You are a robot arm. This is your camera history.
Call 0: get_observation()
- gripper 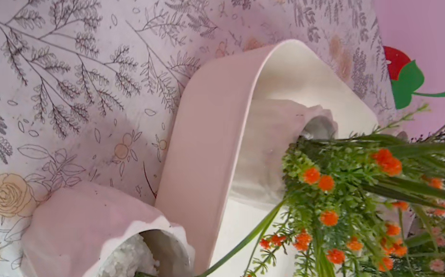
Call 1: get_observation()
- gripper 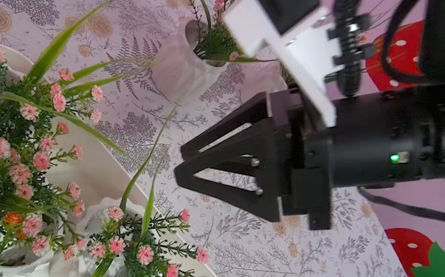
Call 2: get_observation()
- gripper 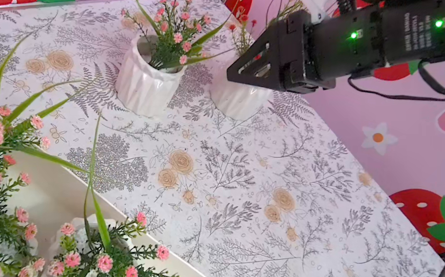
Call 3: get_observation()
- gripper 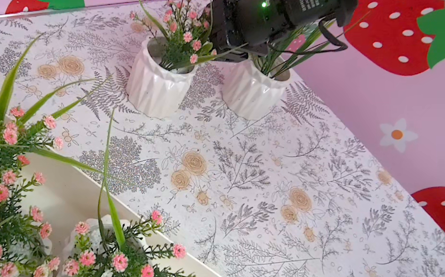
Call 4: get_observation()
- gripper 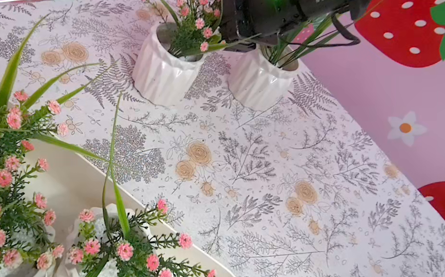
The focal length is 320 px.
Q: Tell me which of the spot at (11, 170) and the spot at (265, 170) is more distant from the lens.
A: the spot at (265, 170)
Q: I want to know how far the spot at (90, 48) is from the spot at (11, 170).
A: 344 millimeters
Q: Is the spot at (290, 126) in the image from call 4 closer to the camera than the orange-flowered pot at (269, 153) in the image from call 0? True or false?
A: false
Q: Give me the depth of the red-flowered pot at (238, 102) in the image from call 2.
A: 557 millimeters
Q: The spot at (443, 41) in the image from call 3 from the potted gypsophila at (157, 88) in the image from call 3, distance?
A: 492 millimeters
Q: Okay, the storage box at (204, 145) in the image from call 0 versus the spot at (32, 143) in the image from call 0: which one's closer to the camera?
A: the spot at (32, 143) in the image from call 0
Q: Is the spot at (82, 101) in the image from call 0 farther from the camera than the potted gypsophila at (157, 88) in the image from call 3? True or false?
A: false
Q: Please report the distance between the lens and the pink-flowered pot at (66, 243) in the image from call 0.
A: 151 millimeters
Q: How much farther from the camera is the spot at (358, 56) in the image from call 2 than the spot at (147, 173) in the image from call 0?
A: 76 millimeters
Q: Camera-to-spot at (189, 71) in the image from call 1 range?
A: 444 millimeters
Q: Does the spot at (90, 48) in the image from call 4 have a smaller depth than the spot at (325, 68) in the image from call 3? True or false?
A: true
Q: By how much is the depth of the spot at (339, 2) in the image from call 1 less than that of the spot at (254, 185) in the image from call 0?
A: 70 millimeters
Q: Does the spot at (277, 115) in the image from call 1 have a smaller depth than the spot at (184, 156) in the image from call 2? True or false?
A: true
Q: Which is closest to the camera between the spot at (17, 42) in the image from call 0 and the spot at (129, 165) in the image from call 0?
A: the spot at (17, 42) in the image from call 0
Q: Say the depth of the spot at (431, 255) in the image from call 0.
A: 331 millimeters
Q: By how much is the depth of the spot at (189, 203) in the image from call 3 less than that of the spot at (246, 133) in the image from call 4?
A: 111 millimeters
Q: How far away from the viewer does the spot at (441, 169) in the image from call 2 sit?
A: 702 millimeters
